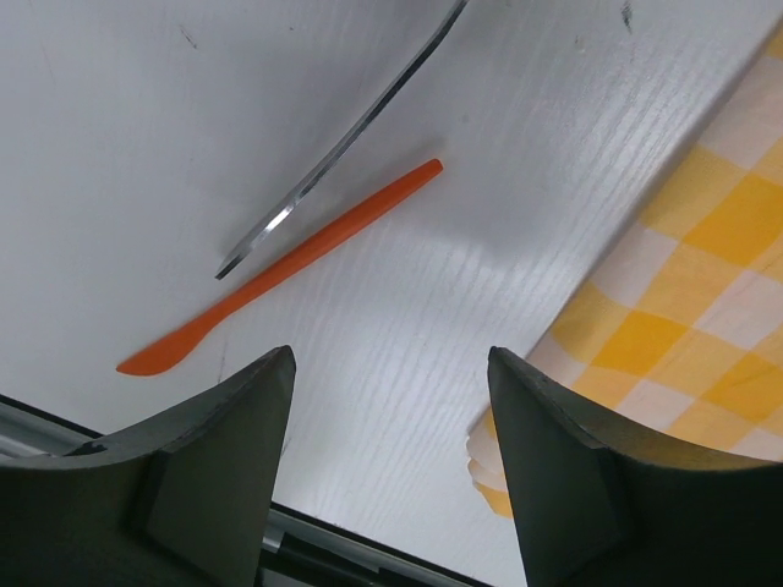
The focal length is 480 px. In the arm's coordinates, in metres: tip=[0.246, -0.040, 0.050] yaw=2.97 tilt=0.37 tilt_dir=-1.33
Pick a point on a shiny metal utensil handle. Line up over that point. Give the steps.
Shiny metal utensil handle: pixel (302, 188)
Spot straight below the gripper: (406, 293)
Error right in the image ≈ -0.036 m
Error up in the image ≈ 0.040 m
Image right, in the arm's axes = (cos(yaw), sin(yaw)) = (cos(2.97), sin(2.97)) = (-0.985, 0.171)
Image up, in the arm's axes = (-sin(yaw), cos(yaw)) = (-0.171, -0.985)
Move = error right × image right + error up × image up = -0.036 × (-0.985, 0.171) + 0.040 × (-0.171, -0.985) = (0.029, -0.046) m
New position = tip + move = (0.246, -0.040) + (0.029, -0.046) = (0.275, -0.086) m
Distance to move = √(0.029² + (-0.046)²) = 0.054 m
Already lined up (within 0.02 m)? 0.054 ≥ 0.02, so no
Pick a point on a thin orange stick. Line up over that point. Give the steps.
Thin orange stick: pixel (164, 354)
Spot straight below the gripper: (406, 293)
Error right in the image ≈ -0.111 m
Error up in the image ≈ -0.040 m
Image right, in the arm's axes = (cos(yaw), sin(yaw)) = (cos(2.97), sin(2.97)) = (-0.985, 0.171)
Image up, in the arm's axes = (-sin(yaw), cos(yaw)) = (-0.171, -0.985)
Move = error right × image right + error up × image up = -0.111 × (-0.985, 0.171) + (-0.040) × (-0.171, -0.985) = (0.116, 0.020) m
New position = tip + move = (0.246, -0.040) + (0.116, 0.020) = (0.362, -0.020) m
Distance to move = √(0.116² + 0.020²) = 0.118 m
Already lined up (within 0.02 m)? 0.118 ≥ 0.02, so no
